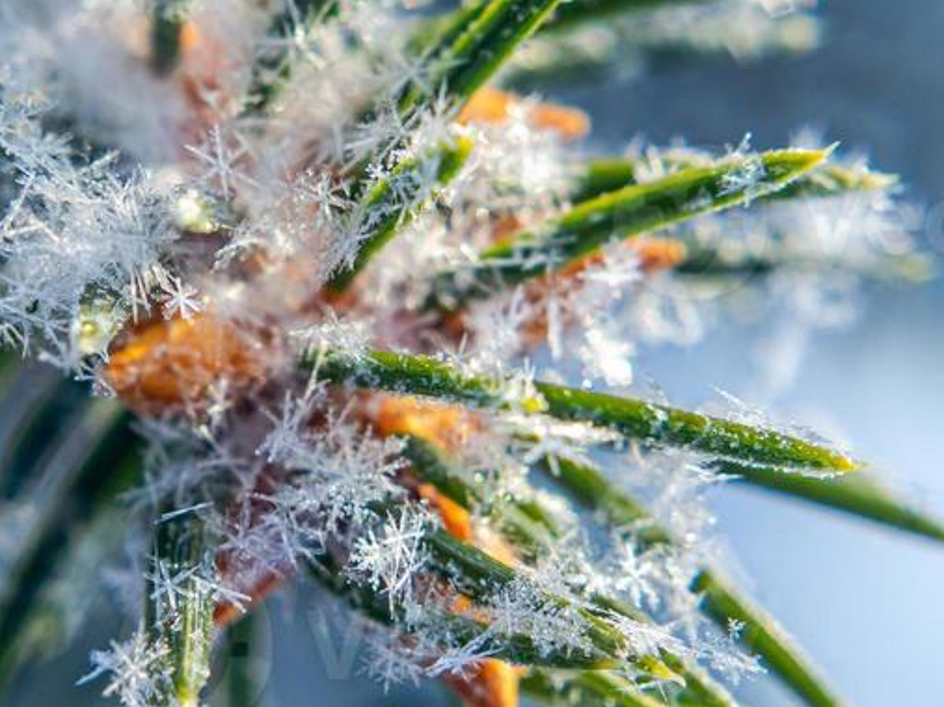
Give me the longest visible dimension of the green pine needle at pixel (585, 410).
approx. 0.6 in

